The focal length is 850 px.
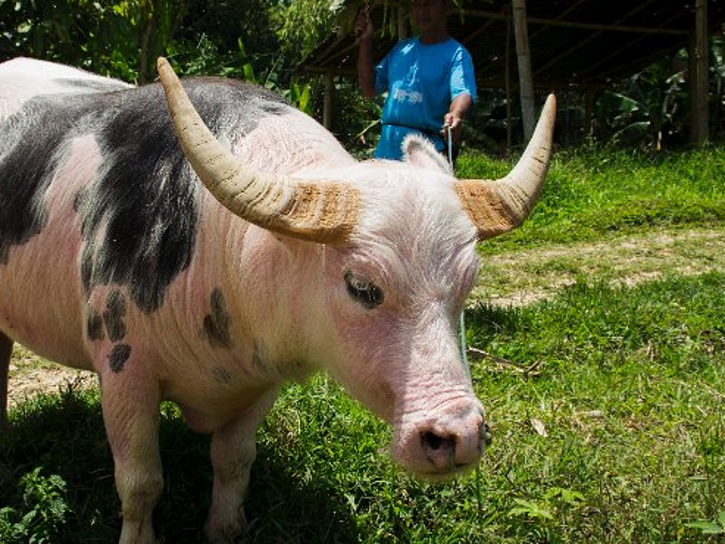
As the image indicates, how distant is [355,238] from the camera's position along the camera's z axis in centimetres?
201

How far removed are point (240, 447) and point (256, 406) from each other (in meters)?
0.15

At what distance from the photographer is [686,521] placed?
2852 millimetres

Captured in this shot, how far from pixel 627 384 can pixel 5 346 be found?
109 inches

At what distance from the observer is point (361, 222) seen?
6.60 ft

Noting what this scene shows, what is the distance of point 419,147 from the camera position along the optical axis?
2.42m

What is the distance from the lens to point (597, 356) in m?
4.41

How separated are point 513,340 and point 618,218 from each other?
3.81 meters

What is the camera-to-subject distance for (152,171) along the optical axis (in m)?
2.52

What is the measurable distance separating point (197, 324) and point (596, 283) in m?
3.83

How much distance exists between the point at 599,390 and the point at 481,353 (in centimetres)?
63

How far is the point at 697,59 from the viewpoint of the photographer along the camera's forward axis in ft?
35.3

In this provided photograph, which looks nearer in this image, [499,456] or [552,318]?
[499,456]

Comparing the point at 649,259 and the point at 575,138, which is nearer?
the point at 649,259

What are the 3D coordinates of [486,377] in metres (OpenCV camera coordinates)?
(0.57, 0.50, 4.10)

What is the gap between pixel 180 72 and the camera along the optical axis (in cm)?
1221

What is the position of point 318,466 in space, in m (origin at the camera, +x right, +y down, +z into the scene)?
(-0.17, 0.74, 3.21)

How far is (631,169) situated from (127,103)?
809 cm

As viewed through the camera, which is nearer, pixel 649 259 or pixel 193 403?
pixel 193 403

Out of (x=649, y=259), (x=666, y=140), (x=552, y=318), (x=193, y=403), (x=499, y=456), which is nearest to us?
(x=193, y=403)

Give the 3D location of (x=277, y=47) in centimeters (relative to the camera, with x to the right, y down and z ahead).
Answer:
(-177, -462, 1754)

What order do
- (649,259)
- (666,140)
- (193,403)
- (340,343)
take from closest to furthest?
(340,343)
(193,403)
(649,259)
(666,140)

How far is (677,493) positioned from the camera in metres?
3.01
